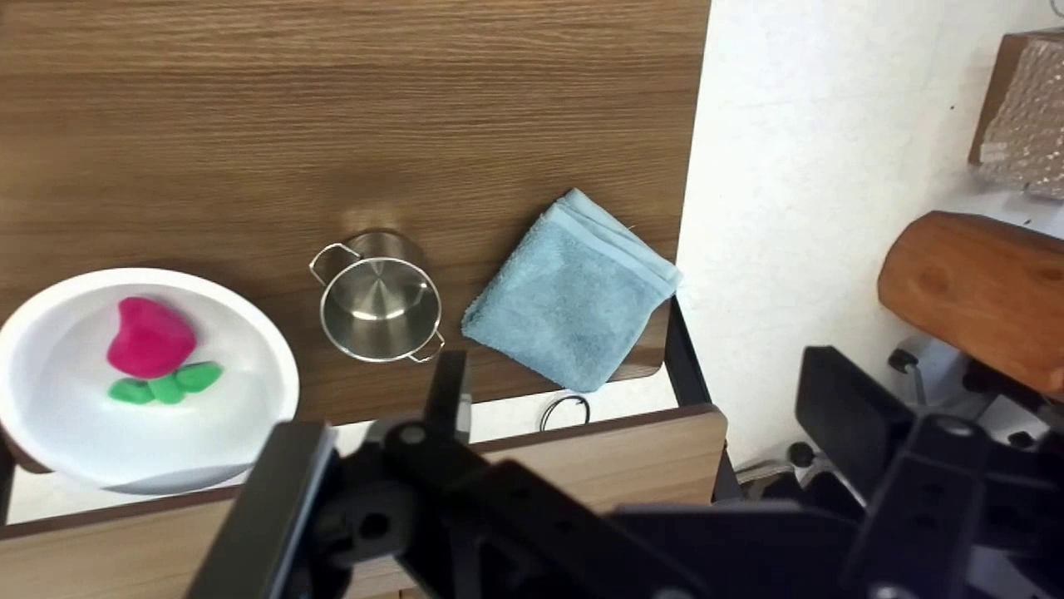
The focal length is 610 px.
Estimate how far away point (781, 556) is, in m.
0.084
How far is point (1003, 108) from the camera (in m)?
1.483
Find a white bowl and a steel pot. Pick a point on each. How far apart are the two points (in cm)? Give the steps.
White bowl: at (241, 333), depth ≈ 52.8 cm
Steel pot: at (380, 308), depth ≈ 56.5 cm
Difference in the image plane ≈ 11.3 cm
Depth difference = 56.5 - 52.8 = 3.7 cm
Straight-line distance = √(difference in the image plane² + depth difference²) = √(11.3² + 3.7²) = 11.9 cm
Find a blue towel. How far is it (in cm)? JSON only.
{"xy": [573, 291], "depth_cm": 61.8}
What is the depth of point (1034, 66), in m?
1.388
